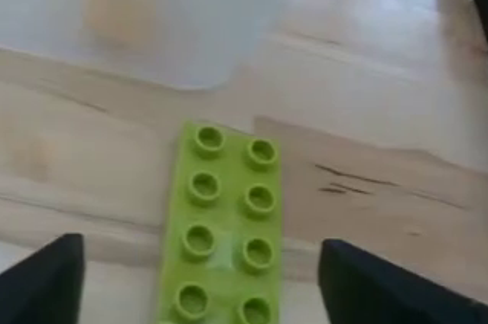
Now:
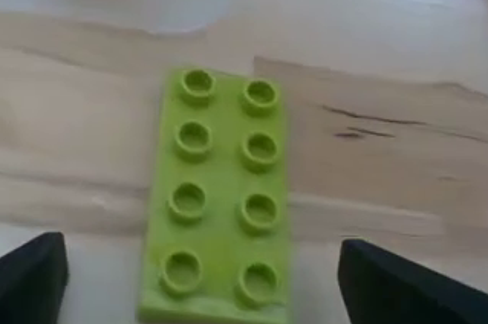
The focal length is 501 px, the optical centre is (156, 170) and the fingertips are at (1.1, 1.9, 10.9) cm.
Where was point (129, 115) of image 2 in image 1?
[147, 160]
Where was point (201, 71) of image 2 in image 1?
[212, 128]
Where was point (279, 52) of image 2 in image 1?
[277, 113]
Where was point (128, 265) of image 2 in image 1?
[144, 292]
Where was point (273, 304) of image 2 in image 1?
out of view
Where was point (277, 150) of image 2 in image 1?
[274, 201]
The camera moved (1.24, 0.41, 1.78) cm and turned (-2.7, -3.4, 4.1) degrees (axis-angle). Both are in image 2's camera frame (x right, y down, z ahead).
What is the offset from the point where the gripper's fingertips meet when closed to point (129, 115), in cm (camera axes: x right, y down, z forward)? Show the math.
Match in image 1: (147, 160)
Lens distortion: small
Corrected for the turn = (147, 160) rotated by (2.7, 3.4, -4.1) degrees = (175, 136)
Parallax in x = 175 − 129 = 46 px
Pixels from centre = 175 − 156 = 19 px
Depth = (focal length × move right − pixels from centre × move ahead) ÷ parallax = (501 × 1.24 − 19 × 1.78) ÷ 46 = (621.24 − 33.82) ÷ 46 = 587.42 ÷ 46 = 12.8 cm
Right of the camera = (x − centre x) × depth ÷ focal length = (129 − 156) × 12.8 ÷ 501 = -0.7 cm
Down from the camera = (y − centre y) × depth ÷ focal length = (115 − 170) × 12.8 ÷ 501 = -1.4 cm
From the fingertips = (right, down, depth) − fingertips = (-0.7, -1.4, 12.8) − (1.1, 1.9, 10.9) = (-1.8, -3.3, 1.9) cm
Is that point where the fingertips would close? no
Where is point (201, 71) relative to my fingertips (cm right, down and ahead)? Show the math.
Match in image 1: (212, 128)
Lens distortion: small
Corrected for the turn = (212, 128) rotated by (2.7, 3.4, -4.1) degrees = (239, 99)
Parallax in x = 239 − 201 = 38 px
Pixels from centre = 239 − 156 = 83 px
Depth = (focal length × move right − pixels from centre × move ahead) ÷ parallax = (501 × 1.24 − 83 × 1.78) ÷ 38 = (621.24 − 147.74) ÷ 38 = 473.5 ÷ 38 = 12.5 cm
Right of the camera = (x − centre x) × depth ÷ focal length = (201 − 156) × 12.5 ÷ 501 = 1.1 cm
Down from the camera = (y − centre y) × depth ÷ focal length = (71 − 170) × 12.5 ÷ 501 = -2.5 cm
From the fingertips = (right, down, depth) − fingertips = (1.1, -2.5, 12.5) − (1.1, 1.9, 10.9) = (0.0, -4.4, 1.6) cm
Is that point where the fingertips would close? no
